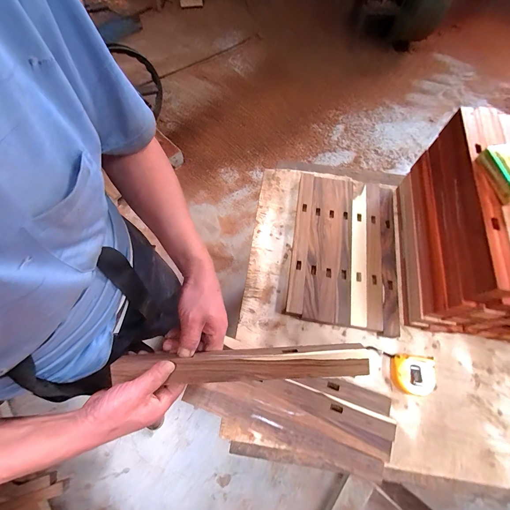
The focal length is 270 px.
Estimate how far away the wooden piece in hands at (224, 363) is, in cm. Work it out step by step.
Edges: (111, 370), (369, 358)
Actual size ≈ 33.5 cm
Apparent size = √((369 − 111)² + (370 − 358)²) = 258 px
Distance from the camera = focal length × actual size ÷ apparent size = 270 × 33.5 ÷ 258 = 35.1 cm
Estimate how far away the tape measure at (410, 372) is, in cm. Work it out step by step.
Edges: (390, 375), (435, 375)
Actual size ≈ 8.1 cm
Apparent size = 435 − 390 = 45 px
Distance from the camera = focal length × actual size ÷ apparent size = 270 × 8.1 ÷ 45 = 48.6 cm
